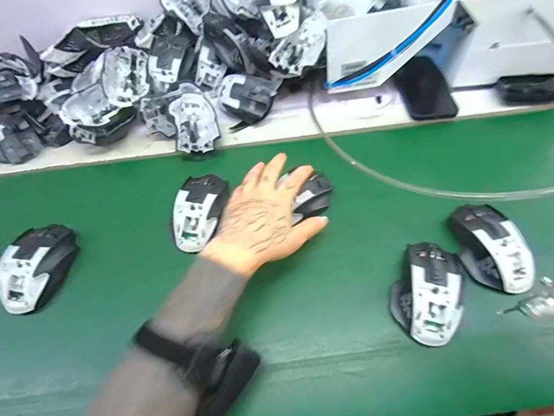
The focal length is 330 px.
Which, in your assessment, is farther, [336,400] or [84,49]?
[84,49]

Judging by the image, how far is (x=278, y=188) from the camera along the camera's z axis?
375 mm

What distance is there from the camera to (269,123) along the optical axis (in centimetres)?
55.6

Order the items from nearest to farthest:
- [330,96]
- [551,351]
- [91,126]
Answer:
[551,351] → [91,126] → [330,96]

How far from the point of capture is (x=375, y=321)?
395 mm

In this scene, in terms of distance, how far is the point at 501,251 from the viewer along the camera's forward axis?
0.378 m

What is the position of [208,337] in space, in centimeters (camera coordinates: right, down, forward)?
(-6.0, 11.5, 28.8)

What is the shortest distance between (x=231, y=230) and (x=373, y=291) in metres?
0.208

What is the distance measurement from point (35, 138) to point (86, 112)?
11.2 centimetres

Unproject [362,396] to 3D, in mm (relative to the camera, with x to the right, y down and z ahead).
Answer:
(96, 211, 364)

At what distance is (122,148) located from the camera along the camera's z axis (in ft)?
1.797

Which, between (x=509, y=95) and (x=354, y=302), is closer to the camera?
(x=354, y=302)

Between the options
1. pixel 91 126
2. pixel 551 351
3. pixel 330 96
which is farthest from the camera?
pixel 330 96

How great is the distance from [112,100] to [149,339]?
401mm

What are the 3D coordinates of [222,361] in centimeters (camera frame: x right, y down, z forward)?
(-5.1, 14.3, 30.3)

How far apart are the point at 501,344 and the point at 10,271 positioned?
1.918ft

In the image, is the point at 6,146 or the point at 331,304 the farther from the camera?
the point at 6,146

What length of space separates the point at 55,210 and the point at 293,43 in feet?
1.524

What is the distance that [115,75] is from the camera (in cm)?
53.8

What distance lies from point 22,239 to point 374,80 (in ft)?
1.868

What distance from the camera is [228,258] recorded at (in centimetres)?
30.6

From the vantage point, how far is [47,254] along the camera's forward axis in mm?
411

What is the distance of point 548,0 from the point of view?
43.0cm
